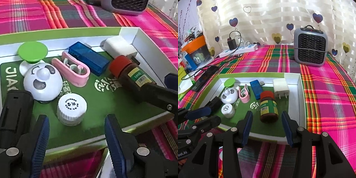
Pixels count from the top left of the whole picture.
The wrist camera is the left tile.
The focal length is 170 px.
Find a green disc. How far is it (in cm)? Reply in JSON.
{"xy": [32, 51], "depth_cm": 17.8}
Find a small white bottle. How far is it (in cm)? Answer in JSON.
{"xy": [72, 109], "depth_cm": 15.0}
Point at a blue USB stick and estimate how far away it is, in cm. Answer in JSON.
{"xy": [88, 57], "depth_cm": 20.8}
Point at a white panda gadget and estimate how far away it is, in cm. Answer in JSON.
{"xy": [42, 82], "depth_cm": 16.5}
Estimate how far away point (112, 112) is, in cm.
17.7
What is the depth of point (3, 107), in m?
0.138
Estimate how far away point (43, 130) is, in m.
0.100
